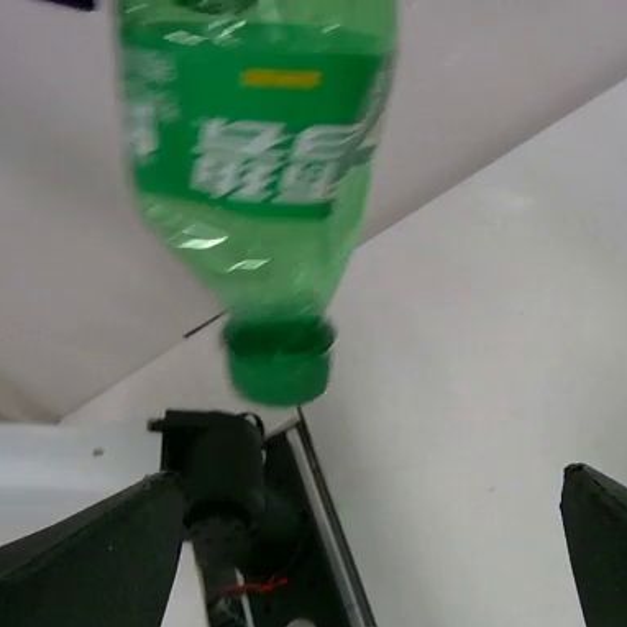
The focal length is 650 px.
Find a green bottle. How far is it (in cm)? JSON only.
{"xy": [255, 97], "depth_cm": 12.3}
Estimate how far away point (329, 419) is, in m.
0.571
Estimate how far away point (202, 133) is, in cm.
12.8
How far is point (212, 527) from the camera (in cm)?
41.0
